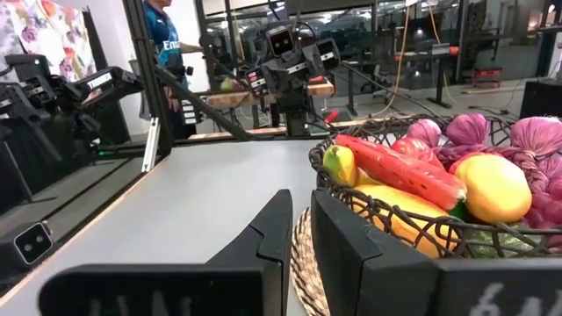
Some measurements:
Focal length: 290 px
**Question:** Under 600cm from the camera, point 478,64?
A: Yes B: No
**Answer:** A

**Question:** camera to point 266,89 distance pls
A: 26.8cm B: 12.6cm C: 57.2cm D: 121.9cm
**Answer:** C

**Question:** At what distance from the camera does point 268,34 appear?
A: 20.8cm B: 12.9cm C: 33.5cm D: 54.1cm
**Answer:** D

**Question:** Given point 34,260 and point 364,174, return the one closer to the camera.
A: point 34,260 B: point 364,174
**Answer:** B

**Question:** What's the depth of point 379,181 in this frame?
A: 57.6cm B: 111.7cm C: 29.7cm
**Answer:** C

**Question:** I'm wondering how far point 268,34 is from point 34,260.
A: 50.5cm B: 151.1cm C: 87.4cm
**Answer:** A

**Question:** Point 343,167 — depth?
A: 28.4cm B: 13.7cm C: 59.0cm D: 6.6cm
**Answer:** A

